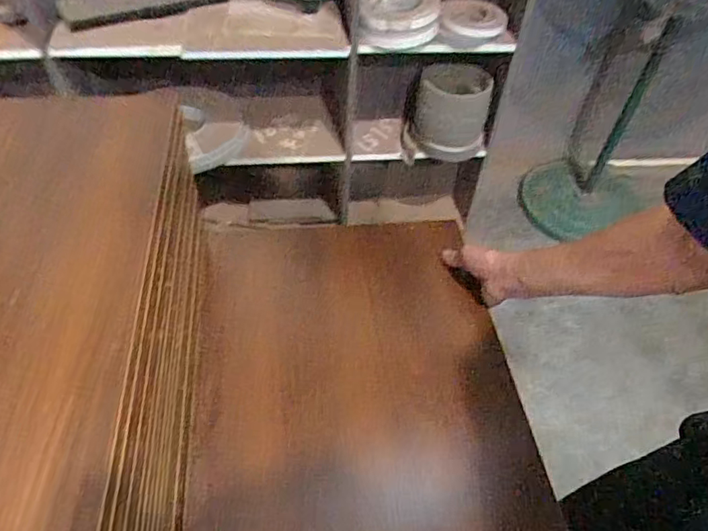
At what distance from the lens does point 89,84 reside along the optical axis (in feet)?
4.68

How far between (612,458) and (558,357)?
32.2 centimetres

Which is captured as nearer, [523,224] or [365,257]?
[365,257]

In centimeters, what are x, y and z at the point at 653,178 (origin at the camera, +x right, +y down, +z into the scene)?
(132.9, -38.7, 241.3)

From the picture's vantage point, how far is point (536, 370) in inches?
64.75

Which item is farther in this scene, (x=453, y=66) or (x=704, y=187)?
(x=453, y=66)

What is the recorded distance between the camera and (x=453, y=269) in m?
0.80

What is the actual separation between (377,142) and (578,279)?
1181mm

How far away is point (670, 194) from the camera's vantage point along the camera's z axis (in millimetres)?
460

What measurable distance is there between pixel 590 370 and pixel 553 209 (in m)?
0.71

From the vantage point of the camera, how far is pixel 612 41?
1.93 meters

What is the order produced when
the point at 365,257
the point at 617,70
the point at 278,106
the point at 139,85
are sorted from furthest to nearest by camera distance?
the point at 617,70
the point at 278,106
the point at 139,85
the point at 365,257

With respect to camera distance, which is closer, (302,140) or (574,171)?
(302,140)

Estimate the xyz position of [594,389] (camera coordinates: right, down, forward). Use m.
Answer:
(0.716, 0.370, 1.620)

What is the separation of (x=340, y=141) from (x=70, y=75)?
29.59 inches

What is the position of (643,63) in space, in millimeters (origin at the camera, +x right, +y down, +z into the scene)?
(1065, -744, 2000)

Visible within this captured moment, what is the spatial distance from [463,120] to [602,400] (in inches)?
36.70

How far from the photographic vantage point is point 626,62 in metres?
2.00

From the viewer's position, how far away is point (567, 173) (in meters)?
2.18

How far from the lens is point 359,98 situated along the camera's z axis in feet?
6.18

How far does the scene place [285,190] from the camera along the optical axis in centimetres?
181.0

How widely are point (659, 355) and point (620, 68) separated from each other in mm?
1085

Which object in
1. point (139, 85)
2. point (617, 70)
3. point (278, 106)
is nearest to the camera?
point (139, 85)
